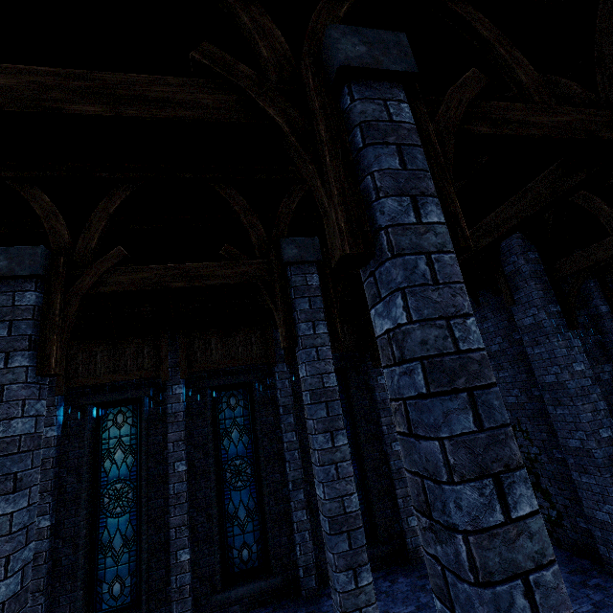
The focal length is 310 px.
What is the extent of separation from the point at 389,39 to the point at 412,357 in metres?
2.38

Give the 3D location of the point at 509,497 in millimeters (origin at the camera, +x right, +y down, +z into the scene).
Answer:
(986, 930, 1491)

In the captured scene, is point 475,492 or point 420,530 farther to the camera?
point 420,530

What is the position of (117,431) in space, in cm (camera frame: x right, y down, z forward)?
(-513, 339, 831)

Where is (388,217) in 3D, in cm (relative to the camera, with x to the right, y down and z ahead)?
(51, -55, 190)

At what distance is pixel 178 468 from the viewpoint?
25.8 feet

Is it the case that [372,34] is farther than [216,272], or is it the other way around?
[216,272]

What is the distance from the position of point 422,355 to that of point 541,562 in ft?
3.47

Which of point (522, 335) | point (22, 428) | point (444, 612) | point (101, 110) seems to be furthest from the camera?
point (522, 335)

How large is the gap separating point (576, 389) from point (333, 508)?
6.70 meters

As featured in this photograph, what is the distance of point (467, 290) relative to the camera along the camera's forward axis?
32.5ft

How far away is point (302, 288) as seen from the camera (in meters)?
4.95

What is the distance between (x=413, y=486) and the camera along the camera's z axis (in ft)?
5.82

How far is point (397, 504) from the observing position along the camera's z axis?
8664mm

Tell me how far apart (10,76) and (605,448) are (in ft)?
35.5

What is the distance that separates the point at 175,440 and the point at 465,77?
911cm

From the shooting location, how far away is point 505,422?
1.62 metres

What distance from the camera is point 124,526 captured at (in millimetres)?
7715

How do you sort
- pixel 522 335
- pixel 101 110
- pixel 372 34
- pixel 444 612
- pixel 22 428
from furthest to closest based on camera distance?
pixel 522 335, pixel 22 428, pixel 372 34, pixel 101 110, pixel 444 612

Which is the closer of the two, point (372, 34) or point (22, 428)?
point (372, 34)

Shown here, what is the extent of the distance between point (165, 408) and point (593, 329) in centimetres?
1175

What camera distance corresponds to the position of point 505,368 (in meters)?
9.20

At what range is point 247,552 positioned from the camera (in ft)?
26.3
